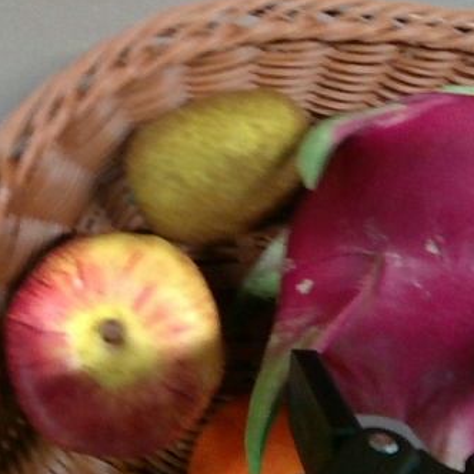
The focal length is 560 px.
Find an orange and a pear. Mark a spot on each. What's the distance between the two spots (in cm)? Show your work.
Orange: at (236, 473), depth ≈ 17.9 cm
Pear: at (214, 164), depth ≈ 17.8 cm
Difference across the image ≈ 10.0 cm
Depth difference = 17.9 − 17.8 = 0.1 cm
Straight-line distance = √(difference across the image² + depth difference²) = √(10.0² + 0.1²) = 10.0 cm
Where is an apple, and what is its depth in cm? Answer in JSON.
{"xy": [112, 341], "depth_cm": 16.6}
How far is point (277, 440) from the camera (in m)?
0.177
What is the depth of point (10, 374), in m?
0.171
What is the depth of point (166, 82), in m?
0.187
